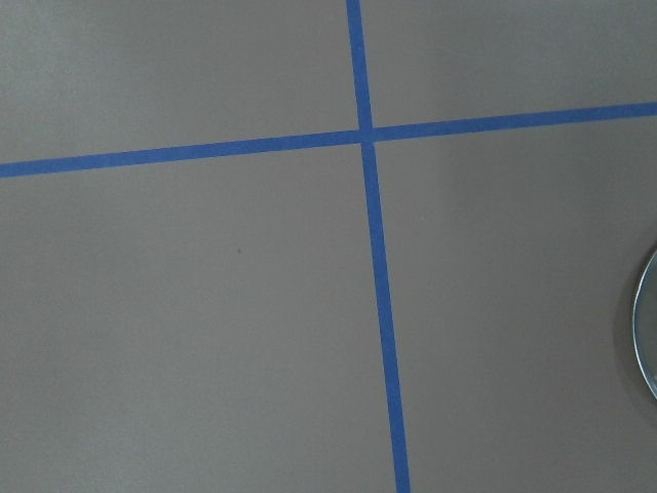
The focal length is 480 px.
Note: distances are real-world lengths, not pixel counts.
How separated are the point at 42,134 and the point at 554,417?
426mm

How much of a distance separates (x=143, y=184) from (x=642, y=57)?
1.248 feet

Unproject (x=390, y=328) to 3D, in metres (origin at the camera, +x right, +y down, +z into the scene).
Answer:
(0.045, 0.058, 0.345)

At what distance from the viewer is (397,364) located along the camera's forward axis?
34.4 centimetres

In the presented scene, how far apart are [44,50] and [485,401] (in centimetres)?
41.2

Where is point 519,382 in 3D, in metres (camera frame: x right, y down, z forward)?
(0.138, 0.097, 0.344)

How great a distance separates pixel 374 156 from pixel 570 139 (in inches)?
5.70

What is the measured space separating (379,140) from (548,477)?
0.27 metres

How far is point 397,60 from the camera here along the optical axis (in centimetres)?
35.1

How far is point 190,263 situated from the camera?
34.5 centimetres

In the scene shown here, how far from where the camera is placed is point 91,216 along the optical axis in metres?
0.35

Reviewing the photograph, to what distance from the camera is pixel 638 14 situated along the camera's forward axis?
35.3cm

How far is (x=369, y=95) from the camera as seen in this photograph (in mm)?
350

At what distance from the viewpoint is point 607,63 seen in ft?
1.15

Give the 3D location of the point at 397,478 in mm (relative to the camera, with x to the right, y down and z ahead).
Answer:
(50, 165, 342)

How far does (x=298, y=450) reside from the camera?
13.45 inches

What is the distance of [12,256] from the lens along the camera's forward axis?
345mm

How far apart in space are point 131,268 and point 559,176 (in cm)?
31.9
